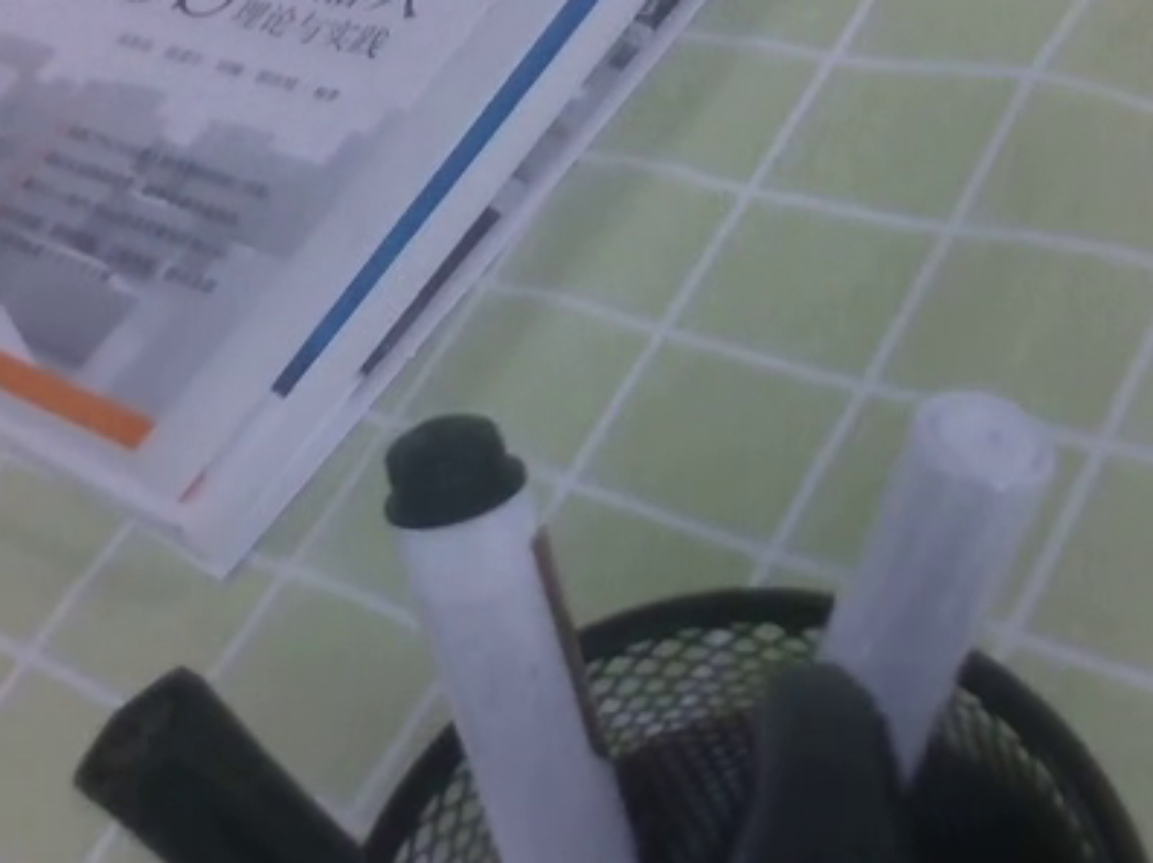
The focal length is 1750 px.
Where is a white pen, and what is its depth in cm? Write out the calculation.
Position in the image: (460, 507)
Opposite edges: (471, 770), (595, 730)
Apparent size = sqrt((595 - 471)**2 + (770 - 730)**2) = 130 px
True size ~ 1.4 cm
Distance from the camera = focal length * true size / apparent size = 1750 * 1.4 / 130 = 18.8 cm
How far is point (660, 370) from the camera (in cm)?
36.2
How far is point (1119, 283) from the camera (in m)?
0.33
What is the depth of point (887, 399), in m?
0.34
